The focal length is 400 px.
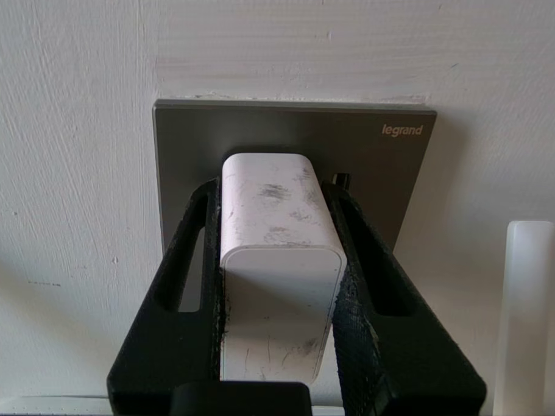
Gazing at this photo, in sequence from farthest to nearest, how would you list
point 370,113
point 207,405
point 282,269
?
point 370,113 > point 282,269 > point 207,405

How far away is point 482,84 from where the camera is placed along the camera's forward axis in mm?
129

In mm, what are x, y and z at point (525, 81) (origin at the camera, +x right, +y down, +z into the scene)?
(76, -39, 130)

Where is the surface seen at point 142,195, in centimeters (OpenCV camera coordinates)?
(-4.8, -0.4, 13.4)

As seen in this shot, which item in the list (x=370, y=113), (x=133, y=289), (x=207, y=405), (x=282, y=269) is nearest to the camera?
(x=207, y=405)

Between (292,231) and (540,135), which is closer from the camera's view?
(292,231)

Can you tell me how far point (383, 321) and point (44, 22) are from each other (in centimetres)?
11.5

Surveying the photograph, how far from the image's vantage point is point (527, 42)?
0.124m

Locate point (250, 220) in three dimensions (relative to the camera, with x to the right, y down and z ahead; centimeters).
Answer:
(-0.7, 0.3, 9.4)

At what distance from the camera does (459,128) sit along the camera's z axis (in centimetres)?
13.5

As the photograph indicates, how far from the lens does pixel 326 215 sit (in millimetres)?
100

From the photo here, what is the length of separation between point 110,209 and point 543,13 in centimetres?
14.7

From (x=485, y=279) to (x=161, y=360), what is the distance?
0.498 feet

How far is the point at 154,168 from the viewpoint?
13.0 centimetres

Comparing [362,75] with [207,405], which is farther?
[362,75]

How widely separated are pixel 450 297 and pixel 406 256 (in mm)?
34

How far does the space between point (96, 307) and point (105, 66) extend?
10.1 centimetres

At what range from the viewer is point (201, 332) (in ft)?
0.235

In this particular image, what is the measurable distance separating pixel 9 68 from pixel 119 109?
0.108 ft

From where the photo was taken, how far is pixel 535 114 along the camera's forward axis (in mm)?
136

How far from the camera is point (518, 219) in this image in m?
0.158

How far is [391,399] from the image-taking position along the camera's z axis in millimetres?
65
